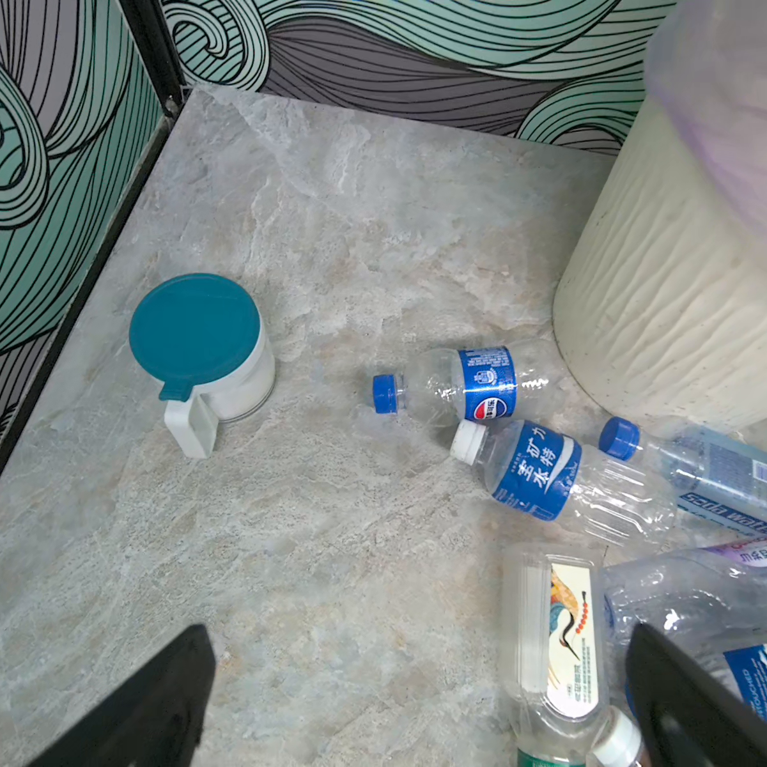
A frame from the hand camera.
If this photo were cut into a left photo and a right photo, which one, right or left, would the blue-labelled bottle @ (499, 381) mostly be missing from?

left

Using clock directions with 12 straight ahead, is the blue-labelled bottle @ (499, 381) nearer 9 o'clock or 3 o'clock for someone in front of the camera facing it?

9 o'clock

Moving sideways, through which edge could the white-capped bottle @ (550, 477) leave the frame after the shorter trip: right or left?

right

